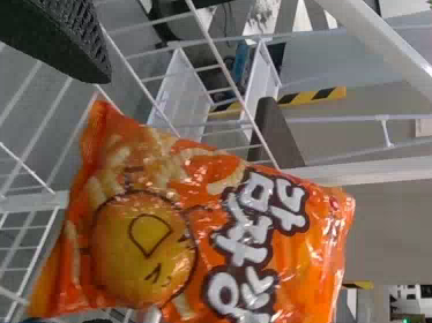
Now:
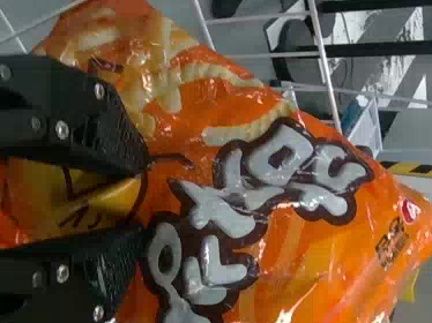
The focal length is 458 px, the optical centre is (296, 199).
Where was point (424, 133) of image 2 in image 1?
[315, 59]
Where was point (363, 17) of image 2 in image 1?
out of view
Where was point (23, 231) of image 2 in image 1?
[120, 287]
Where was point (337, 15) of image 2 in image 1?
out of view
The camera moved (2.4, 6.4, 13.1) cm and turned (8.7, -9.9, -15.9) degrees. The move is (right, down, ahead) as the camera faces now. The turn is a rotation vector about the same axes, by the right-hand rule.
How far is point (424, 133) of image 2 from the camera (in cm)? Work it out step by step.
Match in image 1: (315, 59)
Lens distortion: small
Without the rotation = (315, 59) rotated by (-8.7, 9.9, 15.9) degrees = (421, 150)
Disparity in y = 150 - 133 = 17 px
Pixels from centre = 150 - 199 = -49 px
Depth = (focal length * move down - pixels from centre * move ahead) / disparity = (458 * 6.4 - (-49) * 13.1) / 17 = (2931.2 - (-641.9)) / 17 = 3573.1 / 17 = 210.2 cm
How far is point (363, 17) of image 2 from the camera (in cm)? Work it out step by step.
Match in image 1: out of view, so can't triangulate
Depth ≈ 288.8 cm
